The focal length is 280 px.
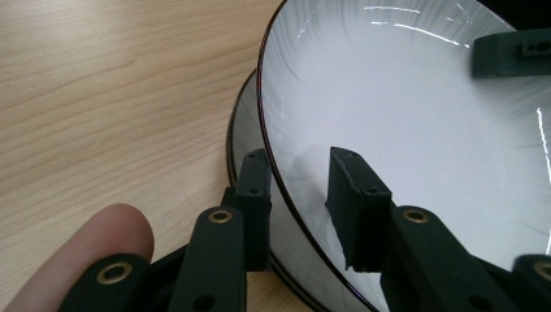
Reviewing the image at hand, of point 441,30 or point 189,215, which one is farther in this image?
point 441,30

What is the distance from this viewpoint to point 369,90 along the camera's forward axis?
0.530ft

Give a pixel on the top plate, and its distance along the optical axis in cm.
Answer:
(421, 130), 16.6 cm

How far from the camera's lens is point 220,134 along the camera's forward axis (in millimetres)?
179

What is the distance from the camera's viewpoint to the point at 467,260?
0.174 ft

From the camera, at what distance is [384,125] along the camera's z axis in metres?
0.16

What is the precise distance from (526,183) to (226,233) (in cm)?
18.6

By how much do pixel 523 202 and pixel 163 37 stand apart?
25.4cm

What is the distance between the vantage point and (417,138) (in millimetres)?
164

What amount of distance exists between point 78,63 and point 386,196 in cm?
19.4

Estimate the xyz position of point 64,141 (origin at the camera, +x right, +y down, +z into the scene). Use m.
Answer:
(-0.112, -0.008, 0.148)

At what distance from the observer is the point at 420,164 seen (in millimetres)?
158

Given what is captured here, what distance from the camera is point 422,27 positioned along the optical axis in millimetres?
180

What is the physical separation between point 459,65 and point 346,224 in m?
0.16

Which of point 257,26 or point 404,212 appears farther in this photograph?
point 257,26

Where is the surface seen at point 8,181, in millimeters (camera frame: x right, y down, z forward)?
(-126, 12, 132)

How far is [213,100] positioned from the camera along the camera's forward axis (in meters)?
0.19

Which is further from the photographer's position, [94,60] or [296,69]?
[94,60]
